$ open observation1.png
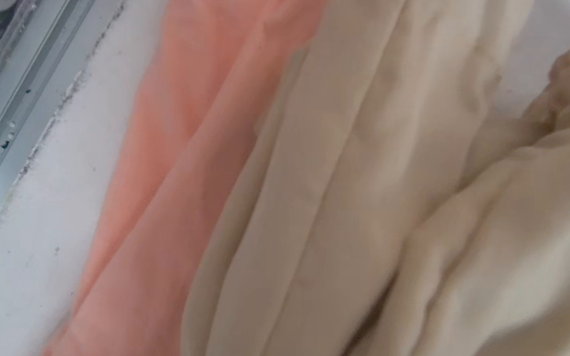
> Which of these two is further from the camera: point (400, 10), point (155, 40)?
That's point (155, 40).
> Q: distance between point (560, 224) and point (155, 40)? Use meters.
Straight line: 0.133 m.
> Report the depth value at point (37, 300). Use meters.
It's roughly 0.143 m from the lens.
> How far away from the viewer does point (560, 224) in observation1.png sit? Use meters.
It's roughly 0.074 m from the lens.
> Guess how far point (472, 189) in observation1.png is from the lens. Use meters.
Approximately 0.078 m.
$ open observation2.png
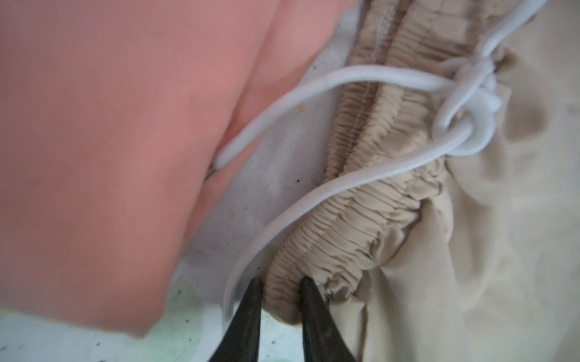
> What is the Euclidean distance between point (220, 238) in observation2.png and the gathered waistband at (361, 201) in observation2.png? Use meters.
Estimated: 0.060 m.
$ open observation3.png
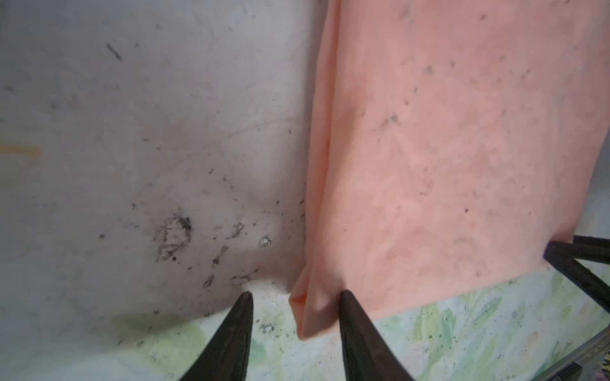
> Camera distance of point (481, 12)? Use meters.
Depth: 0.093 m.
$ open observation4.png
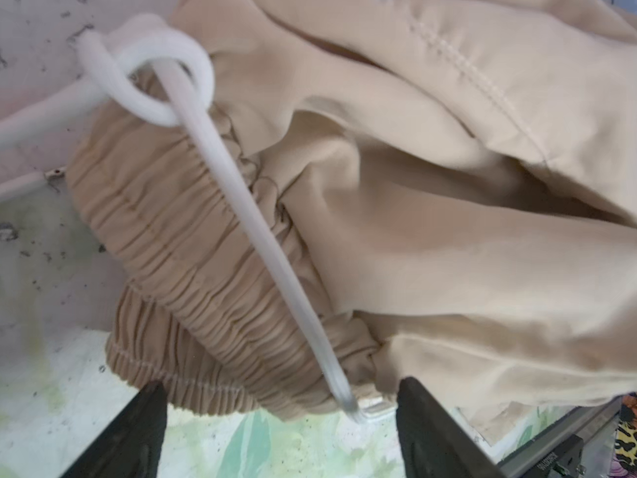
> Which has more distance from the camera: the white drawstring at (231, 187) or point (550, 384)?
point (550, 384)
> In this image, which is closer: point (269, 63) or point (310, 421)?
Point (269, 63) is the nearer one.
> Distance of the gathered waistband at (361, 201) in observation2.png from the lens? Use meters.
Looks like 0.082 m.
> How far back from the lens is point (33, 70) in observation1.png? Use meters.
Point (33, 70) in observation1.png sits about 0.181 m away.
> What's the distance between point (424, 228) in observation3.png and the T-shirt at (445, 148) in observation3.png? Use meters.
It's about 0.038 m.
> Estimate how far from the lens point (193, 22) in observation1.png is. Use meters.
Roughly 0.135 m from the viewpoint.
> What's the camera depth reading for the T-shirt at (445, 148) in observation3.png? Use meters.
About 0.100 m from the camera.
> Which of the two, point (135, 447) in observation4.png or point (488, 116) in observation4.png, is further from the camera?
Point (488, 116) in observation4.png lies farther out.
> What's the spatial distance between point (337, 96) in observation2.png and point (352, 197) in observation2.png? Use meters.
I get 0.042 m.
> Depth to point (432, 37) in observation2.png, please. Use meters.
0.074 m from the camera.
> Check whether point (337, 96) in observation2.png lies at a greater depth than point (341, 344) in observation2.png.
yes
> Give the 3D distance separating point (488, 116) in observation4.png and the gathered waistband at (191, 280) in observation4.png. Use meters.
Straight line: 0.093 m.
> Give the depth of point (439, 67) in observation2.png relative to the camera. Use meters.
I'd say 0.075 m.
